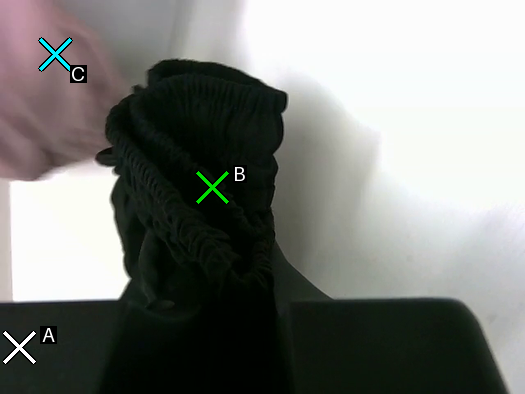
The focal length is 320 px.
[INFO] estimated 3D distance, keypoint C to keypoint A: 16.8 centimeters
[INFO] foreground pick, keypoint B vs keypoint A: keypoint A
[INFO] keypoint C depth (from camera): 15.4 centimeters
